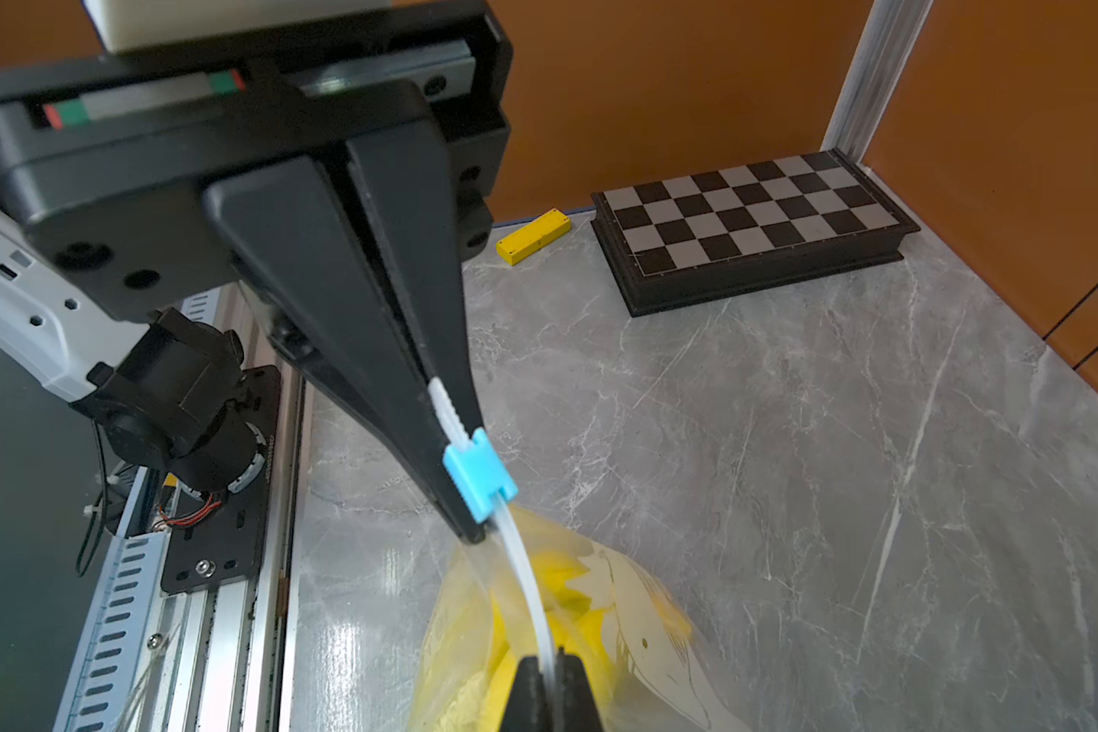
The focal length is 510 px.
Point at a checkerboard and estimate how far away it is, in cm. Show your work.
Location: (723, 225)
Edge pixels: (606, 256), (887, 197)
Span in the image = √((887 − 606)² + (256 − 197)²) = 287 px
Real span ≈ 32.2 cm
Depth = focal length × real span / span in the image = 510 × 32.2 / 287 = 57.2 cm
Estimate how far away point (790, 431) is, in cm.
45.2
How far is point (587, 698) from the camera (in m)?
0.081
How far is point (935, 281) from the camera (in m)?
0.551
